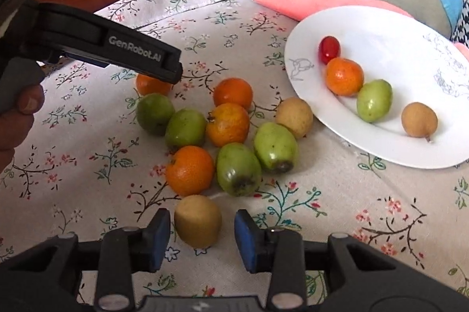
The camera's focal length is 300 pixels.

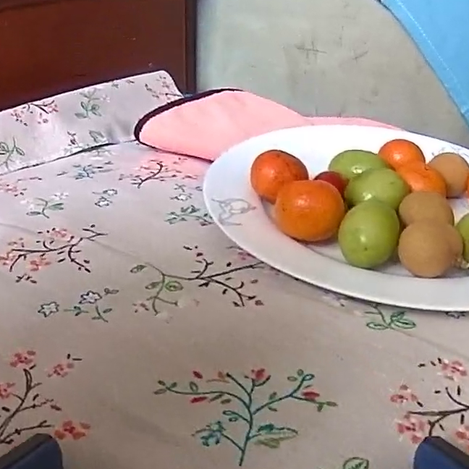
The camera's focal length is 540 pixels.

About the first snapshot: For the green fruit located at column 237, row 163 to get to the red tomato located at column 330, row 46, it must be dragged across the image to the right.
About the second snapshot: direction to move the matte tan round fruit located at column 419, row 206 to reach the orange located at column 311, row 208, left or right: left
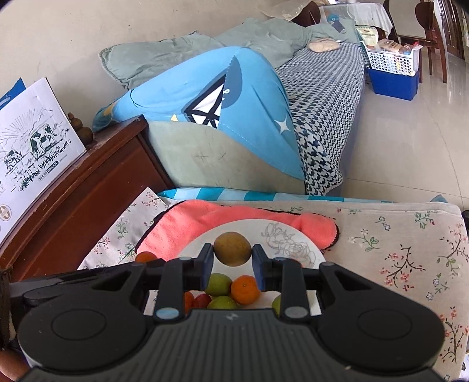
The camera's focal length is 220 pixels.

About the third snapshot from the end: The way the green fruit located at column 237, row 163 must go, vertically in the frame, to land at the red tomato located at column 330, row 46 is up.
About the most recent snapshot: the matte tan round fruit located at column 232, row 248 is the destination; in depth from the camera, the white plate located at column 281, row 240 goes closer
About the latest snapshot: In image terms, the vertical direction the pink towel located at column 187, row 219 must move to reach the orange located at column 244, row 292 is down.
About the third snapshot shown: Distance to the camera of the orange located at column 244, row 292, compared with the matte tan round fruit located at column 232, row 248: farther.
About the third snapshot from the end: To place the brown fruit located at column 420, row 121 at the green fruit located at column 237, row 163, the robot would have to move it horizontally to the left in the image.
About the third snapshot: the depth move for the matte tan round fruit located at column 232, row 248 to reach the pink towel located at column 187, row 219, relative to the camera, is farther
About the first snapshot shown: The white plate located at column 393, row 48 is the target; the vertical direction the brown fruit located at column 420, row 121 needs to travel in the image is up.
